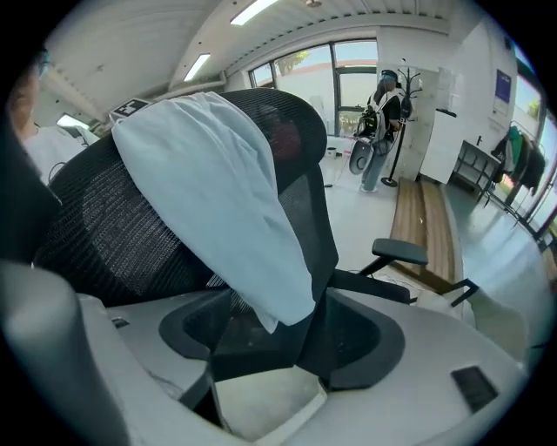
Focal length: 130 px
Query: For the surface at column 345, row 264 and the surface at column 341, row 229, which is farther from the camera? Use a full sentence.
Result: Measured from the camera, the farther of the surface at column 345, row 264 and the surface at column 341, row 229 is the surface at column 341, row 229.
Query: Which one is farther, camera-wise: the surface at column 346, row 210 or the surface at column 332, row 160? Use a full sentence.
Result: Measured from the camera, the farther of the surface at column 346, row 210 and the surface at column 332, row 160 is the surface at column 332, row 160.
Query: From the camera's point of view, how much farther is the surface at column 328, row 173 than the surface at column 372, row 209 (metres)? Use a full sentence.
Result: The offset in depth of the surface at column 328, row 173 relative to the surface at column 372, row 209 is 0.65 m.
Query: Estimate how far from the lens the surface at column 333, row 206 is. In metres, please. Use a full sentence.
Result: Judging by eye, the surface at column 333, row 206 is 1.62 m from the camera.
